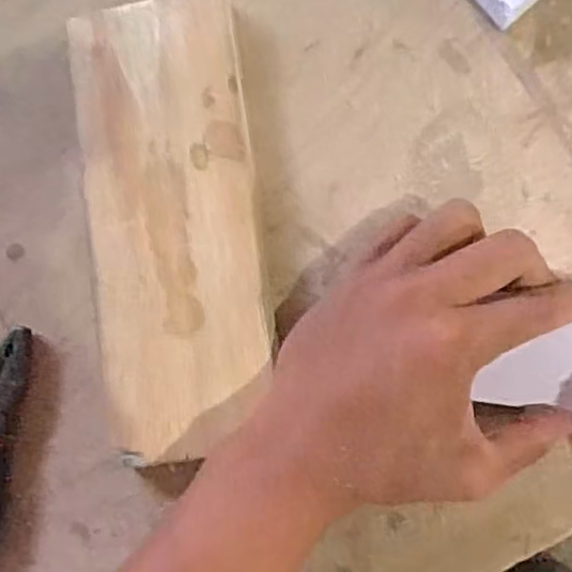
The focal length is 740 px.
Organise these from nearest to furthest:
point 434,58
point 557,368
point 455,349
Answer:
point 455,349, point 557,368, point 434,58

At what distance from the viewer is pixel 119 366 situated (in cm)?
36.2

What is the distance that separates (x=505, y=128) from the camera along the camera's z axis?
0.354 meters

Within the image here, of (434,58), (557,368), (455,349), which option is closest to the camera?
(455,349)

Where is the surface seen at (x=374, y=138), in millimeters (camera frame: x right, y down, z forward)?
(43, -71, 363)

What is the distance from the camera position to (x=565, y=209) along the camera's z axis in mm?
346

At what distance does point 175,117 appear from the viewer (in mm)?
360

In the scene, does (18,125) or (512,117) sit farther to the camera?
(18,125)

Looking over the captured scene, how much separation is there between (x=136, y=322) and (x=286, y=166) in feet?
0.348

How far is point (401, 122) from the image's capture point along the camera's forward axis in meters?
0.362

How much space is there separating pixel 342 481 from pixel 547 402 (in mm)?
102

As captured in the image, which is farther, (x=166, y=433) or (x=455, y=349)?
(x=166, y=433)

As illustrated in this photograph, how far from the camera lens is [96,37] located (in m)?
0.371

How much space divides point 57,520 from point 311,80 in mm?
260

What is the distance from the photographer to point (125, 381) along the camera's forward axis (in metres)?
0.360

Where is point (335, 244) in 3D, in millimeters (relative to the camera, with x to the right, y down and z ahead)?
(24, -20, 362)

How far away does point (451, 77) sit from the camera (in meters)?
0.360

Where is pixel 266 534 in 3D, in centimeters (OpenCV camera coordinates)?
(-0.8, 9.8, 28.6)

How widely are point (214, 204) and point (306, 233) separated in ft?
0.154

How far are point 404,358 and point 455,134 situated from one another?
12.8cm

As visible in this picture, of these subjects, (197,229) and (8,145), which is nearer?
(197,229)

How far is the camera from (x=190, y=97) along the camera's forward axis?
0.361 meters

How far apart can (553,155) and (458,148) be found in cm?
4.4
